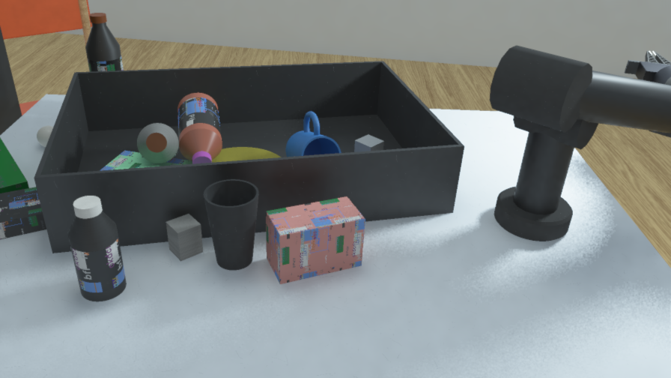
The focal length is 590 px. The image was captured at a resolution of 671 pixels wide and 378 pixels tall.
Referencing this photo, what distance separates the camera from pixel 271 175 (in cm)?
83.6

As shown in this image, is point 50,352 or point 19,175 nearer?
point 50,352

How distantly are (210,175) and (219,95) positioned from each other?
397 millimetres

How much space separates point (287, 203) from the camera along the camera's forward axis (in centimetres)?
86.6

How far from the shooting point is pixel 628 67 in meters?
1.061

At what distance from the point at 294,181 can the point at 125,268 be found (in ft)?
0.852

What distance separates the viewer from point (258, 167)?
0.824 metres

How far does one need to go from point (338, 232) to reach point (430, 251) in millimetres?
162

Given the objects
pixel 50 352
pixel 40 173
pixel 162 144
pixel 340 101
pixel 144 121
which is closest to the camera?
pixel 50 352

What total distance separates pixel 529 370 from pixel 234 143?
68.0cm

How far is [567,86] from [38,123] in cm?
98.5

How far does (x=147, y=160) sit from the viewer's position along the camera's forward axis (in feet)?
3.123

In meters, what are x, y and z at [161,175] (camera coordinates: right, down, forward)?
(-0.235, -0.019, 0.794)

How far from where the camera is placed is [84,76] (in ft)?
3.567

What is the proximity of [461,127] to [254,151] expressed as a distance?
45.6 cm

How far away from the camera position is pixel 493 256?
2.806 feet

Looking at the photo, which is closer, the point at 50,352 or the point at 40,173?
the point at 50,352

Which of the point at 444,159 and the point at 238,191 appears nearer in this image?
the point at 238,191

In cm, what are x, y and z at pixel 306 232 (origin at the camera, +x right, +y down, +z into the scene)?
(-3.7, 5.5, 75.3)

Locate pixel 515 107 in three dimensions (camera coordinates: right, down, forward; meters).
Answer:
(0.228, -0.103, 0.743)

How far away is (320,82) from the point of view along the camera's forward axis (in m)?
1.207

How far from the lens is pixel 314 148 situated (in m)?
1.046

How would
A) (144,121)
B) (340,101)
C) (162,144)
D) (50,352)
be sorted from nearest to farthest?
(50,352) → (162,144) → (144,121) → (340,101)
